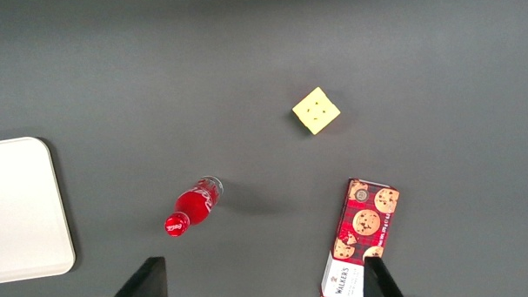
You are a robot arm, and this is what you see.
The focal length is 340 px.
[INFO] the puzzle cube relative offset (hand frame): Right: 6.2 centimetres, up: 6.0 centimetres, forward: 40.3 centimetres.
[INFO] the cap side relative to gripper (left/right): Left.
[INFO] the bottle forward offset from the fingertips along the approach axis: 33.4 centimetres.
